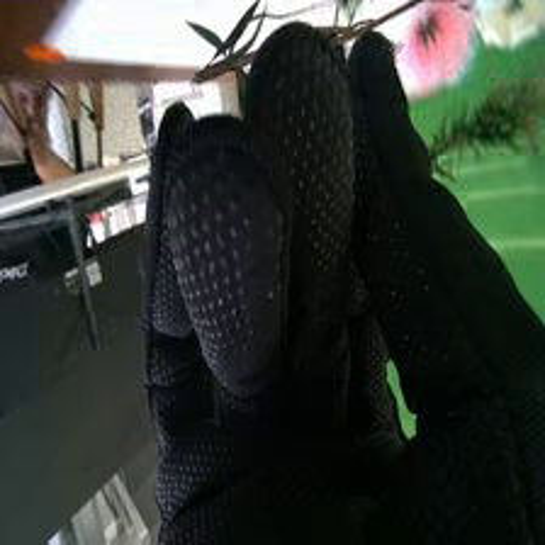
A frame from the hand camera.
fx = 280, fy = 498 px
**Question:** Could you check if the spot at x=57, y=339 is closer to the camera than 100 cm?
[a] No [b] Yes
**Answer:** [b]

